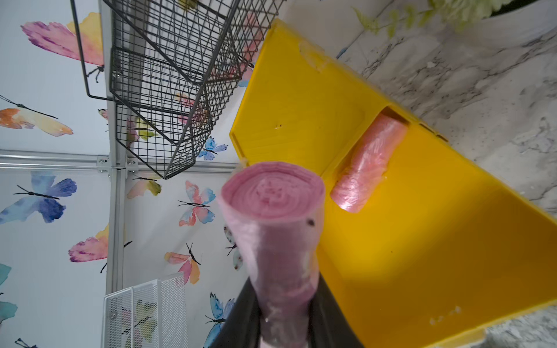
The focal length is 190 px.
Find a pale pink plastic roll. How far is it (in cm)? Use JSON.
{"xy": [381, 138], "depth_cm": 18.4}
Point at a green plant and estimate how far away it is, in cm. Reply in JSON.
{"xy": [461, 13], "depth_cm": 15.9}
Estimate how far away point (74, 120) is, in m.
0.390
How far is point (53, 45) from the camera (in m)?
0.275
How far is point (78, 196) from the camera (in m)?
0.480
